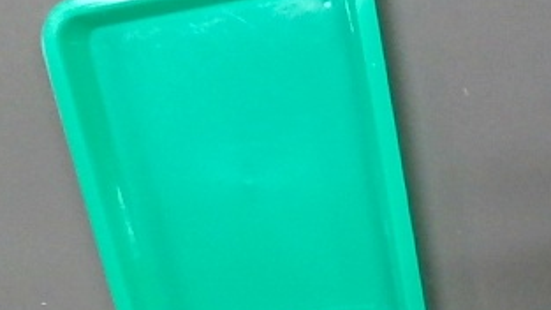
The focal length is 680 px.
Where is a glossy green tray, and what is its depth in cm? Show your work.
Position in the image: (224, 95)
Edge pixels: (87, 204), (396, 147)
Size in the image = sqrt((396 - 87)^2 + (204 - 147)^2) = 314 px
Real size ≈ 25.8 cm
Distance from the camera = focal length * real size / size in the image = 680 * 25.8 / 314 = 55.9 cm
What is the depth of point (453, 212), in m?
0.56
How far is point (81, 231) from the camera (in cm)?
60.0
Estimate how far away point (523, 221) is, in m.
0.55
